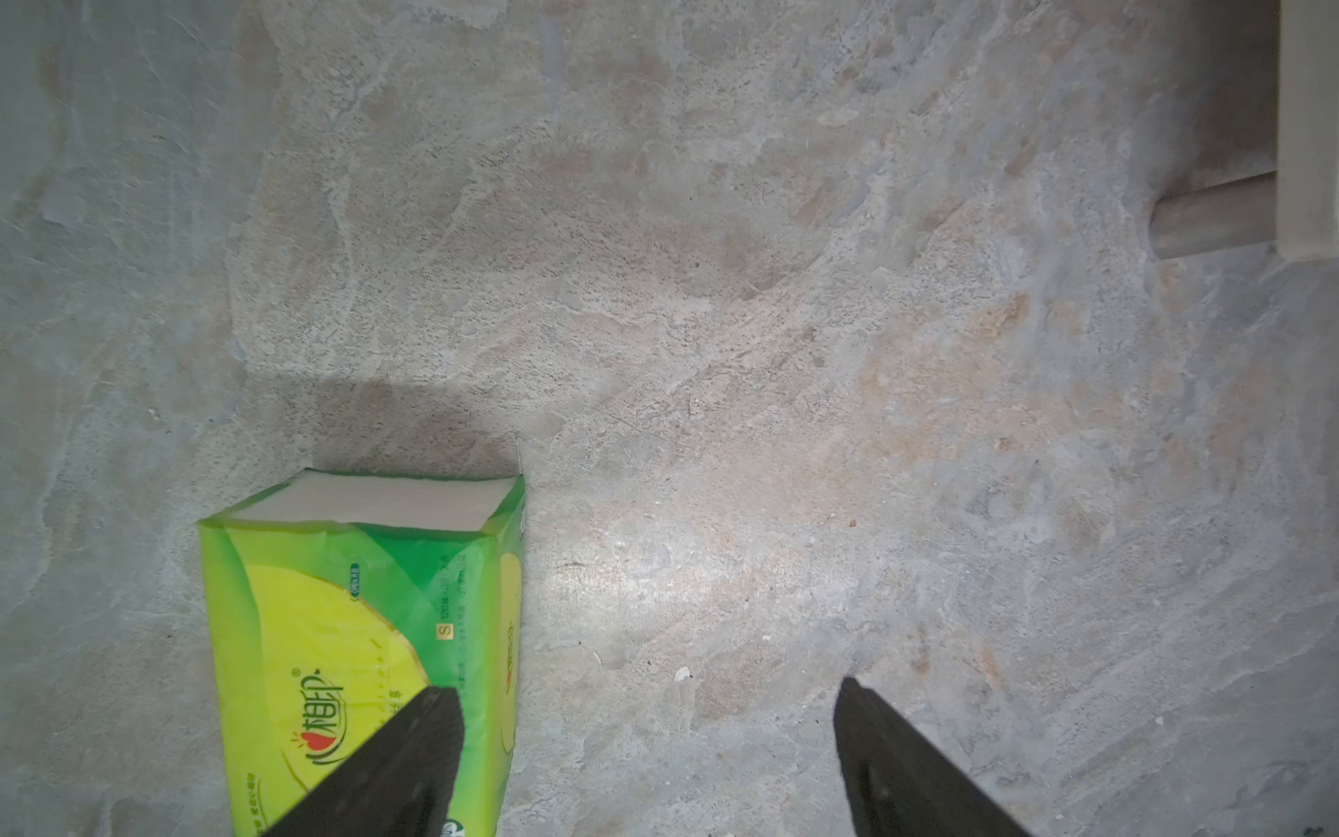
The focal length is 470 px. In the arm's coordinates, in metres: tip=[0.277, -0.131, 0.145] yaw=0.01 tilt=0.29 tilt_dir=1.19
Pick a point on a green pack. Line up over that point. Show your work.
Green pack: pixel (347, 616)
Spot straight below the gripper: (620, 495)
Error right in the picture: about -0.094 m
Error up in the picture: about -0.016 m
Picture right, in the arm's axes = (cos(yaw), sin(yaw)) = (cos(0.01), sin(0.01)) = (1.000, 0.010)
Picture up, in the arm's axes = (-sin(yaw), cos(yaw)) = (-0.010, 1.000)
Move = error right * picture right + error up * picture up = -0.094 * (1.000, 0.010) + (-0.016) * (-0.010, 1.000) = (-0.094, -0.017) m
New position = tip + move = (0.277, -0.131) + (-0.094, -0.017) = (0.183, -0.148) m
Length of the move = sqrt((-0.094)^2 + (-0.017)^2) = 0.096 m
Lined up before the move (within 0.02 m)? 0.096 >= 0.02, so no
